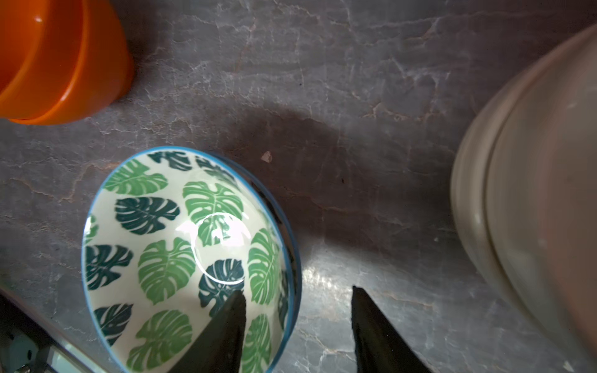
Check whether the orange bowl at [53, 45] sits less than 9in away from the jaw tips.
Yes
